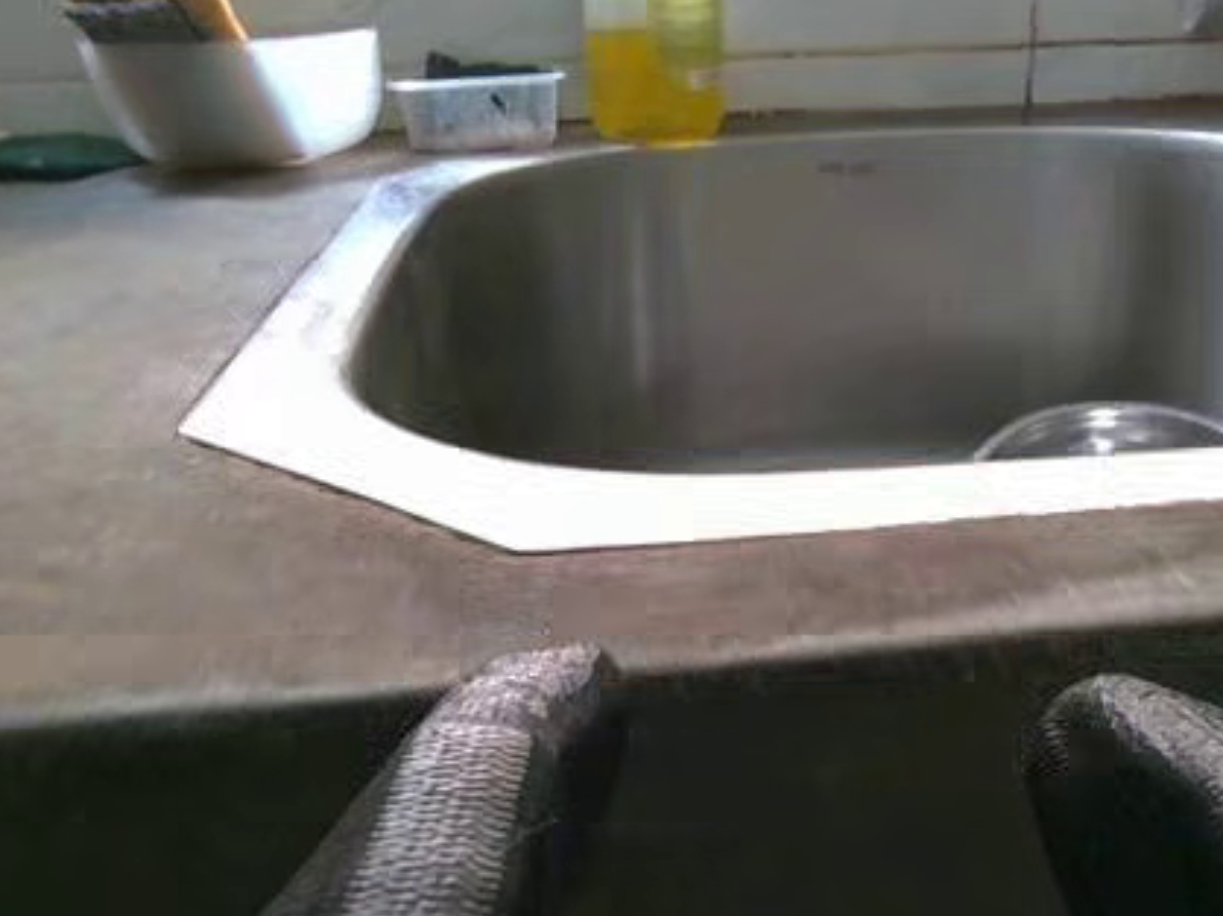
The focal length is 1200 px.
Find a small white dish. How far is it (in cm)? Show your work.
Position in the image: (256, 103)
Opposite edges: (102, 105), (377, 96)
Apparent size = √((377 - 102)² + (105 - 96)²) = 275 px
Real size ≈ 12.0 cm
Depth = focal length · real size / apparent size = 1200 · 12.0 / 275 = 52.4 cm
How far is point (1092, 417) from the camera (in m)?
0.614
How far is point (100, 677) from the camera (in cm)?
16.3
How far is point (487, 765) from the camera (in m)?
0.074
